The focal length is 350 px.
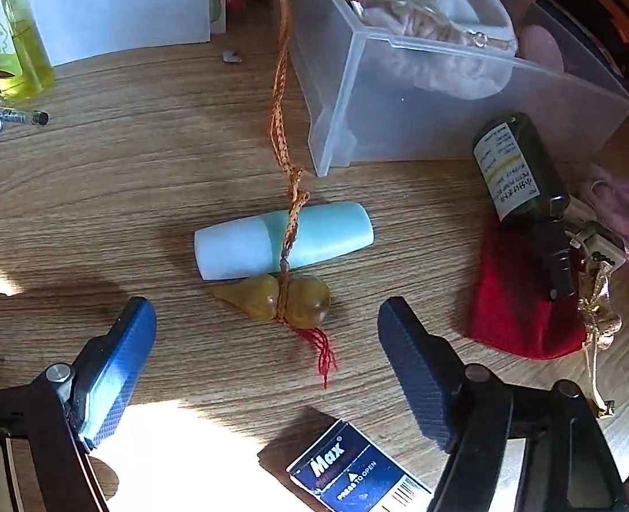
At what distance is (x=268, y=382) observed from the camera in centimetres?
11.9

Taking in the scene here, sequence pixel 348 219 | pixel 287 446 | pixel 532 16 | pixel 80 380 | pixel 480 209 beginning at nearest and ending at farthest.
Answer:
pixel 80 380
pixel 287 446
pixel 348 219
pixel 480 209
pixel 532 16

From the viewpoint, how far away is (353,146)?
0.521ft

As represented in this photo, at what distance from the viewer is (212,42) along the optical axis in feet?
0.688

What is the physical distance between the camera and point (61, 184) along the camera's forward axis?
13.7cm

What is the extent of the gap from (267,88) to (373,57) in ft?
0.322

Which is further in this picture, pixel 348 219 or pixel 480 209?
pixel 480 209

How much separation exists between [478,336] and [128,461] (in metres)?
0.143

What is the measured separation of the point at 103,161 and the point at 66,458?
14.7cm

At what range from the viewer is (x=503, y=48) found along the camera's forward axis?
0.395ft

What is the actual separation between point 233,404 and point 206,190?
93mm

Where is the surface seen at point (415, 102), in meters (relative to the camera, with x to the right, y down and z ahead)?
(0.046, -0.066, 0.140)

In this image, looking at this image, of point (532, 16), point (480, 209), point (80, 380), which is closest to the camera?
point (80, 380)

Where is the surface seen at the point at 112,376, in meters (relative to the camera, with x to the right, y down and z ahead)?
(-0.048, 0.032, 0.072)

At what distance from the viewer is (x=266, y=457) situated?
10.6 centimetres

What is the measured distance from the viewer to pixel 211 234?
127 mm

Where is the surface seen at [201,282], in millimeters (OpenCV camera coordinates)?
(-43, 11, 131)

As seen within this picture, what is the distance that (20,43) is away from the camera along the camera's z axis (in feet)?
0.411

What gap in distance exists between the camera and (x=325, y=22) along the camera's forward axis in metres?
0.123

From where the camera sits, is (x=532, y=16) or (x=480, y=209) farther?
(x=532, y=16)

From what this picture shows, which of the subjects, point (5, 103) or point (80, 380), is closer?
point (80, 380)

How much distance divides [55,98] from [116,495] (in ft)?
0.732
